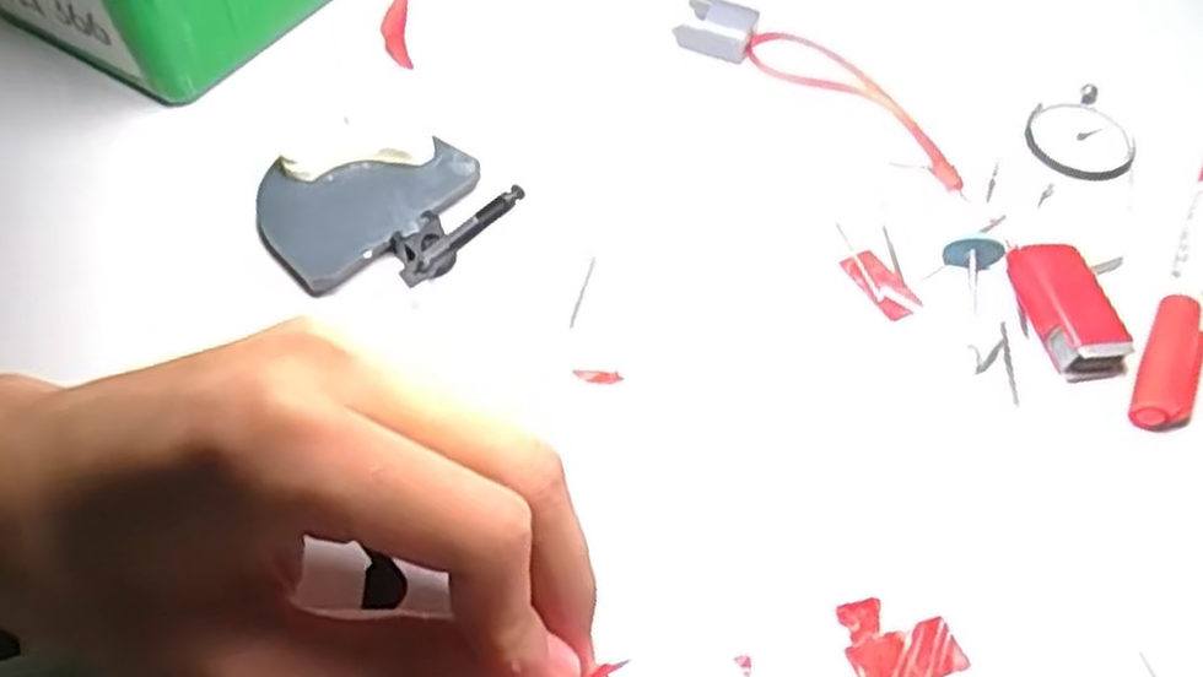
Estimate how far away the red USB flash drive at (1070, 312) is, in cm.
30.7
